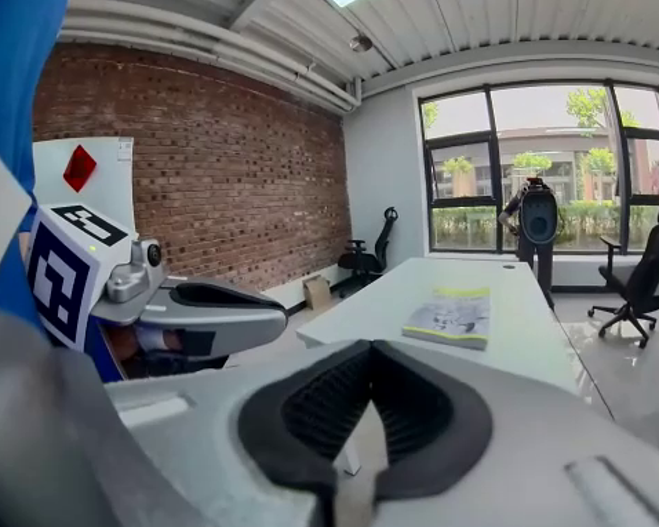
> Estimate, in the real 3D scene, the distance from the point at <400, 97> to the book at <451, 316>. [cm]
Roughly 292.8cm.
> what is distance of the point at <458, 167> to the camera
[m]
Looks like 2.137m.
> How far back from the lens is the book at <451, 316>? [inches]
Approximately 17.6in.
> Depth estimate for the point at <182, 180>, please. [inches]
57.3in, roughly.
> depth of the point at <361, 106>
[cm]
It's about 249.9cm away.
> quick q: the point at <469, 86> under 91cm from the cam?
Nope.
